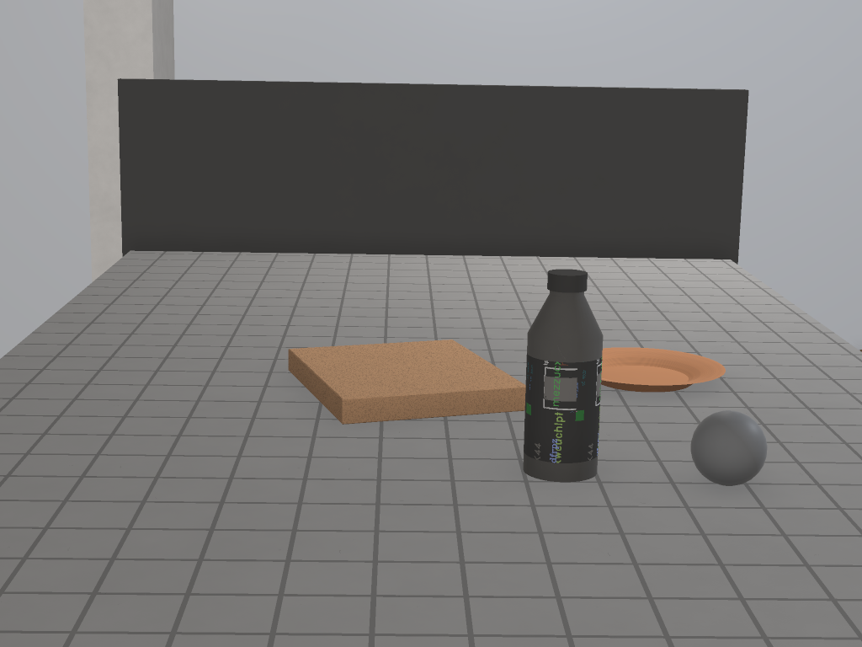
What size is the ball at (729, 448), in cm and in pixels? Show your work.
Actual size ≈ 5.5 cm
Opposite edges: (692, 436), (764, 460)
Size in the image = √((764 − 692)² + (460 − 436)²) = 76 px
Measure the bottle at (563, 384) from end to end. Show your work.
Actual size ≈ 16.1 cm
Opposite edges: (559, 481), (568, 268)
Size in the image = √((568 − 559)² + (481 − 268)²) = 213 px
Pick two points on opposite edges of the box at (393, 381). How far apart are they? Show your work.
Actual size ≈ 18.9 cm
Opposite edges: (306, 387), (509, 375)
Size in the image = √((509 − 306)² + (387 − 375)²) = 203 px
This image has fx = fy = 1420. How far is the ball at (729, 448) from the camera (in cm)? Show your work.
Depth = focal length × actual size / size in the image = 1420 × 5.5 / 76 = 102.8 cm
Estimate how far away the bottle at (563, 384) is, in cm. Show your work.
Depth = focal length × actual size / size in the image = 1420 × 16.1 / 213 = 107.3 cm
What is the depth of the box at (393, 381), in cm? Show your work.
Depth = focal length × actual size / size in the image = 1420 × 18.9 / 203 = 132.2 cm
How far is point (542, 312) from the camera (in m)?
1.070
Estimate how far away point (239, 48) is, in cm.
453.0
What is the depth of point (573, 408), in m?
1.063
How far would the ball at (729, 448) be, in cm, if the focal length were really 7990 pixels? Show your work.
Depth = focal length × actual size / size in the image = 7990 × 5.5 / 76 = 578.2 cm
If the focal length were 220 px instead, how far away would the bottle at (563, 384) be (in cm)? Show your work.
Depth = focal length × actual size / size in the image = 220 × 16.1 / 213 = 16.6 cm
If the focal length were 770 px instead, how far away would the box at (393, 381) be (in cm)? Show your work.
Depth = focal length × actual size / size in the image = 770 × 18.9 / 203 = 71.7 cm
